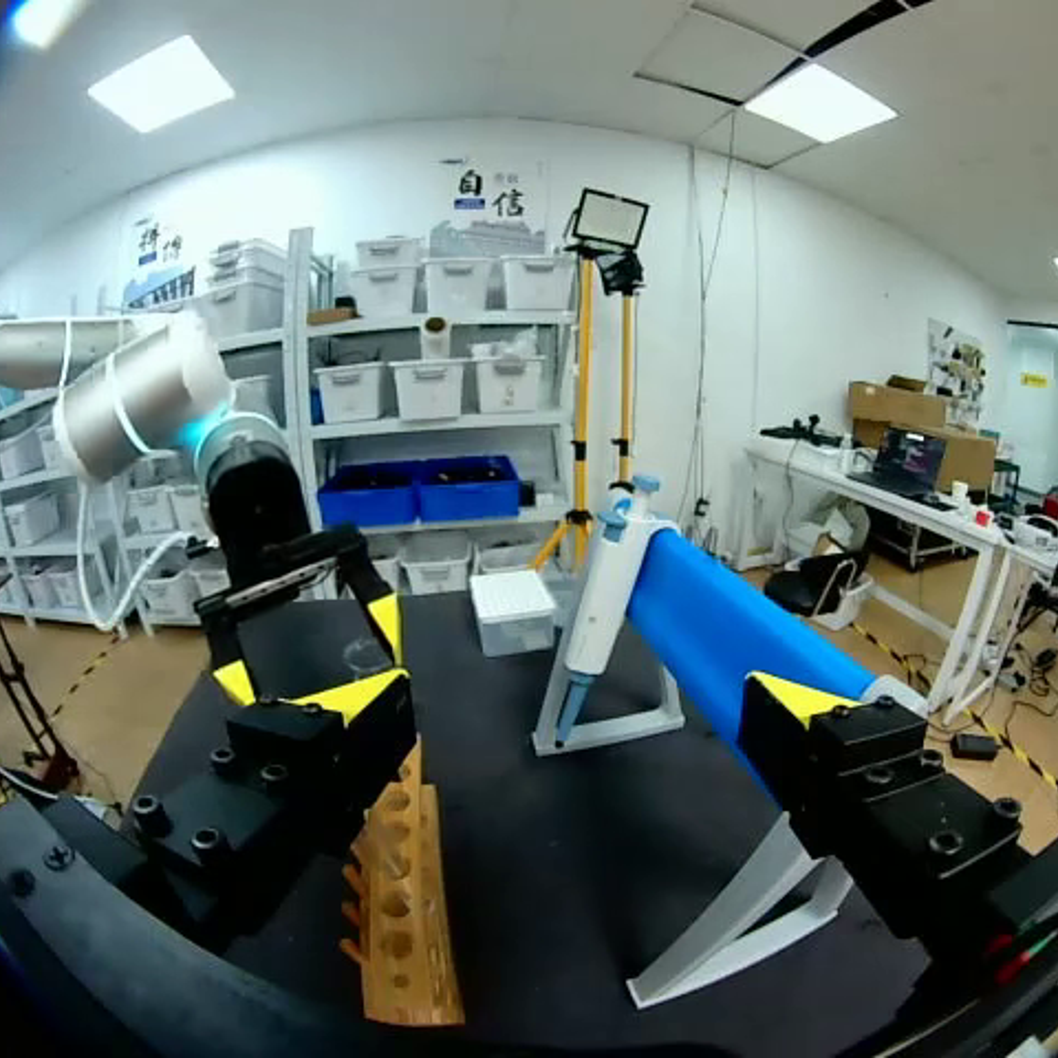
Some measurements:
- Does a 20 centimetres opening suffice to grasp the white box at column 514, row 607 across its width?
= Yes.
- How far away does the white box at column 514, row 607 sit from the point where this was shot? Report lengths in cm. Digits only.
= 61.2
